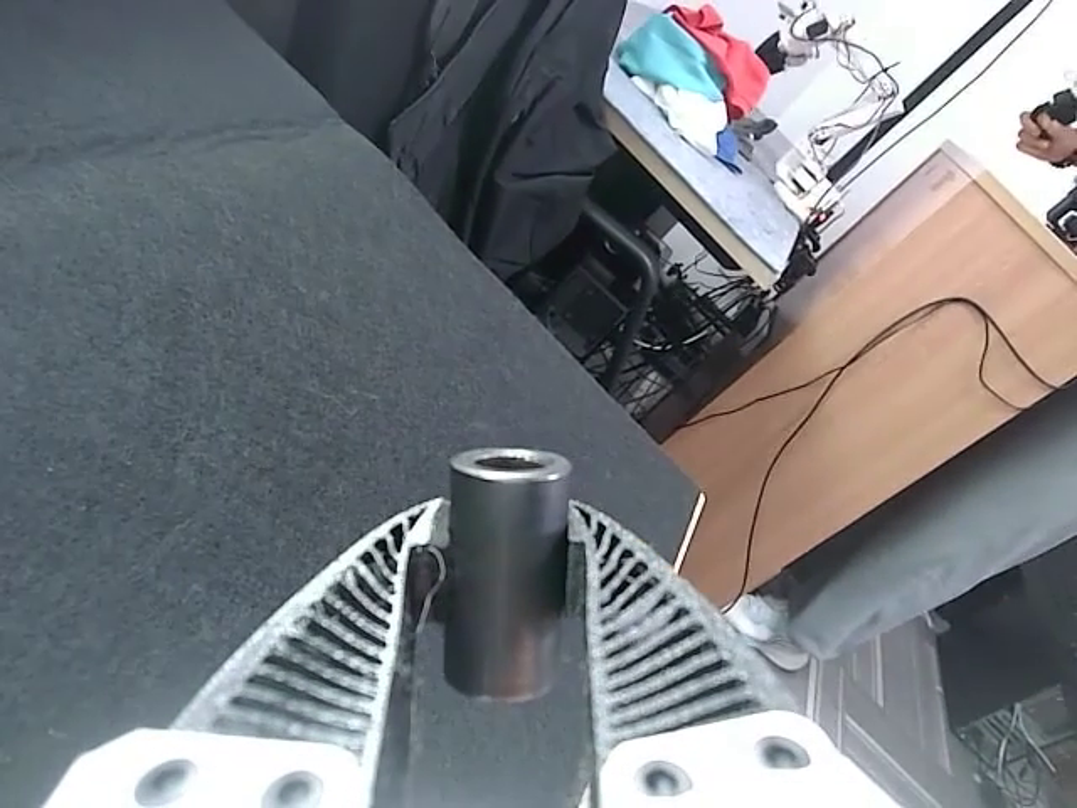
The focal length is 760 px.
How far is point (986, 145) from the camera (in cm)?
132.7
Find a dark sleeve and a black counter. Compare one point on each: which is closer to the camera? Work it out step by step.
Dark sleeve: at (504, 606), depth ≈ 12.1 cm
Black counter: at (167, 337), depth ≈ 25.3 cm
Depths: 12.1 < 25.3
Answer: dark sleeve
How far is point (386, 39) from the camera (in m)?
0.525
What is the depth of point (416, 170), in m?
0.630
